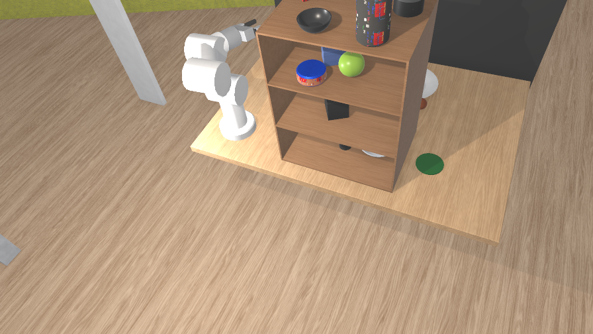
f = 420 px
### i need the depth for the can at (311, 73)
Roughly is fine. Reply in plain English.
The z-distance from the camera to the can at (311, 73) is 1.2 meters.

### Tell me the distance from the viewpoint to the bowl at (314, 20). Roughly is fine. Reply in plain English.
From the viewpoint of this photo, the bowl at (314, 20) is 1.1 meters away.

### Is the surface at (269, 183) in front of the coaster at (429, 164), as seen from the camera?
No.

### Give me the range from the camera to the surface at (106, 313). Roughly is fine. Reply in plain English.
Seen from the camera, the surface at (106, 313) lies at a depth of 2.1 meters.

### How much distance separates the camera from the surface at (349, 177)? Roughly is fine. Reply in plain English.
The distance between the lens and the surface at (349, 177) is 1.4 meters.

